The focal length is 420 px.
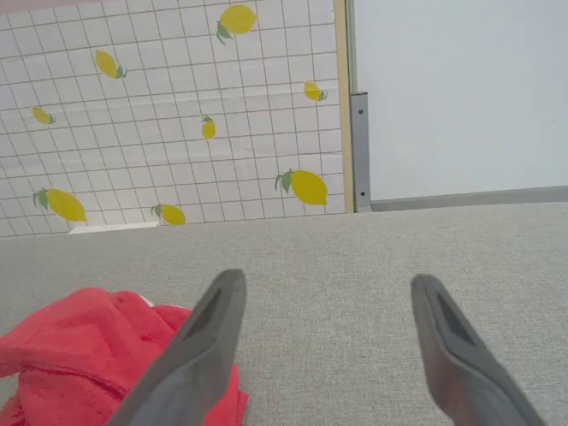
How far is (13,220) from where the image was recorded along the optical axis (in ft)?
3.535

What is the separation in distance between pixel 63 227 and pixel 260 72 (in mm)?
613

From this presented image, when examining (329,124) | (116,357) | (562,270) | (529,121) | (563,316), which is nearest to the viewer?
(116,357)

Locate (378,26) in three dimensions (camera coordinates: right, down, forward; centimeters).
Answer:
(20.5, -39.7, 92.4)

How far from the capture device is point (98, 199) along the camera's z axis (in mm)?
1028

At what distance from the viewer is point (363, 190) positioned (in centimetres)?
103.0

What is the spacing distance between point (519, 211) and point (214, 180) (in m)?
0.686

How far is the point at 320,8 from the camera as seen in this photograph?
81.2 centimetres

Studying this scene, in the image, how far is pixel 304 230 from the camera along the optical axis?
43.3 cm

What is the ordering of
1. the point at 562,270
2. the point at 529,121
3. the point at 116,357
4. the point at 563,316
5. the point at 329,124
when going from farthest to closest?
the point at 529,121 → the point at 329,124 → the point at 562,270 → the point at 563,316 → the point at 116,357

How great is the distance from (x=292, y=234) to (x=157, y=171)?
0.636m

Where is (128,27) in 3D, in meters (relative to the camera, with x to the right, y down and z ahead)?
(-0.296, -0.355, 0.862)

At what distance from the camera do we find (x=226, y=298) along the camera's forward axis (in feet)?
0.312

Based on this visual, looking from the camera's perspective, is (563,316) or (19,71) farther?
(19,71)

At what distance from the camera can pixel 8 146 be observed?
3.248 ft

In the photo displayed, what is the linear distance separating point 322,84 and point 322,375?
2.332 ft

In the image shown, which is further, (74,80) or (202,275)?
(74,80)

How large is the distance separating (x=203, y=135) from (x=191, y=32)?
0.200 metres

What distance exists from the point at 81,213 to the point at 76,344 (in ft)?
3.028

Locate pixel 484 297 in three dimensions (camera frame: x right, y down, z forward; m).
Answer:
(0.148, 0.062, 0.299)

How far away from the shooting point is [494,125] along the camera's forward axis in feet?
3.258

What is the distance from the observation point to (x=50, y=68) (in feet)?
2.977
